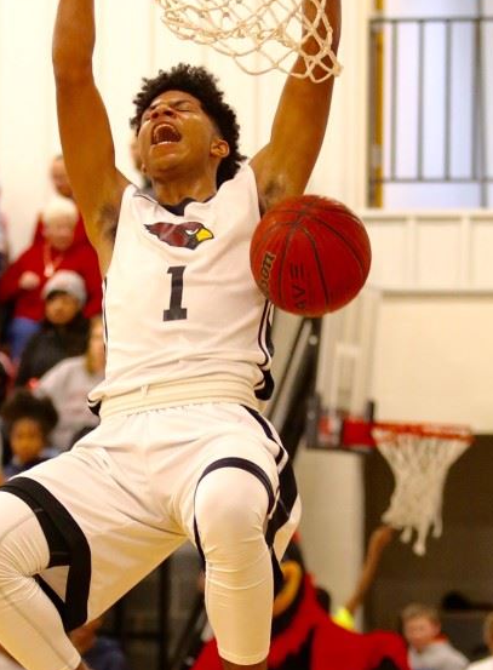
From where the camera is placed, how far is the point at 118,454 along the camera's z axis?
4583mm

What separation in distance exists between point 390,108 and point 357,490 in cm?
276

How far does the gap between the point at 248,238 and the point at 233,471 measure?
2.22 feet

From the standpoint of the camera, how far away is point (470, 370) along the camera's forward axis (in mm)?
13024

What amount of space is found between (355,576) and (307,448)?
171 cm

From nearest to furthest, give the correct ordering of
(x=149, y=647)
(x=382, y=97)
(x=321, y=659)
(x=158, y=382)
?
(x=158, y=382), (x=321, y=659), (x=149, y=647), (x=382, y=97)

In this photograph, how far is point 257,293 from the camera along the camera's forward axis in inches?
185

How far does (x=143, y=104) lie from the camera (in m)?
4.99

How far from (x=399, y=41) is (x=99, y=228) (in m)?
10.1

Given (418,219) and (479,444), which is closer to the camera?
(418,219)

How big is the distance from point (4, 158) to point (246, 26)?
10.2 meters

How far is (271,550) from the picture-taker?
15.1 feet

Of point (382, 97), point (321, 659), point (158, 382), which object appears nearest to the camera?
point (158, 382)

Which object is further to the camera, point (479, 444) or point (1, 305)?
point (479, 444)

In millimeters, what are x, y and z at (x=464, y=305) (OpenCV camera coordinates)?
(1448, -193, 13012)

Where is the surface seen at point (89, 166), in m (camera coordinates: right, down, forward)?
(-0.39, -0.42, 4.88)

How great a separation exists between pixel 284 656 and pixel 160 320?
210 inches

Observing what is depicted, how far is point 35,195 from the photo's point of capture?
578 inches

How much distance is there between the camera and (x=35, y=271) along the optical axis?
501 inches

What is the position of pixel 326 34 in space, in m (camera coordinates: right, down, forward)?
(0.20, -0.76, 4.96)

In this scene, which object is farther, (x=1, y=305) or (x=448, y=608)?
(x=448, y=608)

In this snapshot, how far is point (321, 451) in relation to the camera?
12867 mm

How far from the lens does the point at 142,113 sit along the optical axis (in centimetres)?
495
